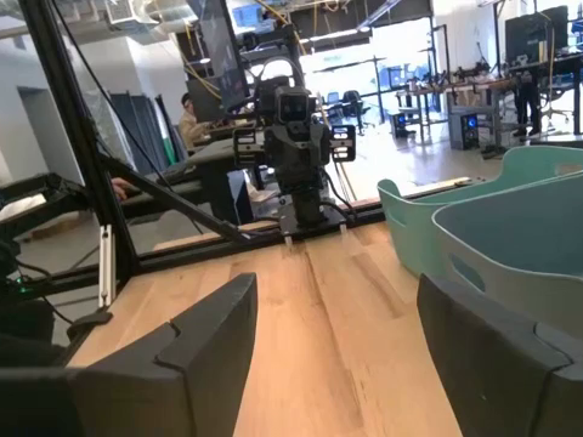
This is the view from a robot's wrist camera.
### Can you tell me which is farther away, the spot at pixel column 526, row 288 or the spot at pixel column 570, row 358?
The spot at pixel column 526, row 288

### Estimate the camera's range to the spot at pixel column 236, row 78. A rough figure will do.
1140 millimetres

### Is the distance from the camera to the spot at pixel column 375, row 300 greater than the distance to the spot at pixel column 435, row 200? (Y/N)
N

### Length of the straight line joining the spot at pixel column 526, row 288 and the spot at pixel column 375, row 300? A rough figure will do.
242 millimetres

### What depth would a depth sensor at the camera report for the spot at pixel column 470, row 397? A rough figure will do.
79 millimetres

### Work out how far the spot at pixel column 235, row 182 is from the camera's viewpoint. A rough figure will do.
1296 millimetres

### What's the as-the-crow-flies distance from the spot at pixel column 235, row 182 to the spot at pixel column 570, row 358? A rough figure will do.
1264 millimetres

